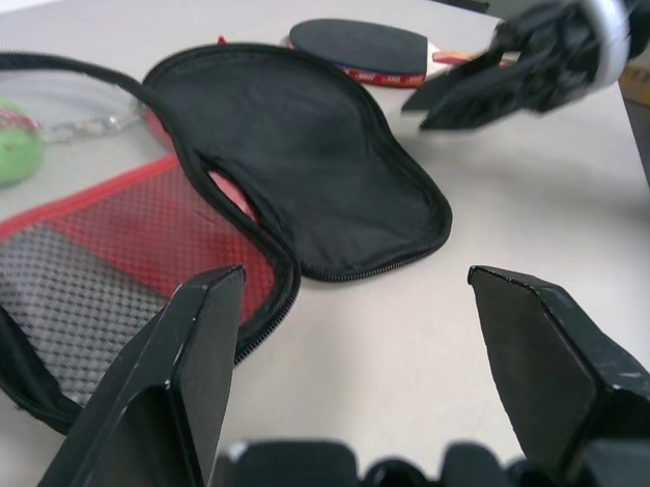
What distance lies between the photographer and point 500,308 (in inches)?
3.51

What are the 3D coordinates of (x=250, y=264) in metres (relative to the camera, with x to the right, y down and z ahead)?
(-0.035, 0.010, 0.194)

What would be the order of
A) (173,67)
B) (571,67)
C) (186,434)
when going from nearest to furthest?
1. (186,434)
2. (571,67)
3. (173,67)

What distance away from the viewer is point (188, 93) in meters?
0.31

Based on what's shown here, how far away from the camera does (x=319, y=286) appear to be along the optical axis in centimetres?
20.8

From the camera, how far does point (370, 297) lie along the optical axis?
0.21m

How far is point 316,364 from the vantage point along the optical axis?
178mm

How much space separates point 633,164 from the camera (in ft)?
1.12

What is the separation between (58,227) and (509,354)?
196mm

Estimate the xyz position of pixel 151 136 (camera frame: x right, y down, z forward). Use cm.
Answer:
(-11.7, -7.3, 27.4)

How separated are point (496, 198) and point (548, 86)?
80 mm

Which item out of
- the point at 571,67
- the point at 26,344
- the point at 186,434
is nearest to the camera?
the point at 186,434

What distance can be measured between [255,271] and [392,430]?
90mm

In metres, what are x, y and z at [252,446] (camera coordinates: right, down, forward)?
(-0.010, 0.027, 0.054)

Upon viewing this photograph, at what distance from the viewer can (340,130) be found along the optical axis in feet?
1.00

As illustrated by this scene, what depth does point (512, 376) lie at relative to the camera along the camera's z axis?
0.267 ft

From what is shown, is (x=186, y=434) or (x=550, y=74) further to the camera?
(x=550, y=74)

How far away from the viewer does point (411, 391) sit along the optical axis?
17.6 centimetres

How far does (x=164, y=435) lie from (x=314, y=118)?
27.9cm

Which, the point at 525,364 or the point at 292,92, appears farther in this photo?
the point at 292,92

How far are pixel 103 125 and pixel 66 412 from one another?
0.21 metres

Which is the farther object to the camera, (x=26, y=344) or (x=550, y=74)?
(x=550, y=74)

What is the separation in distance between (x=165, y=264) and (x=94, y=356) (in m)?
0.05
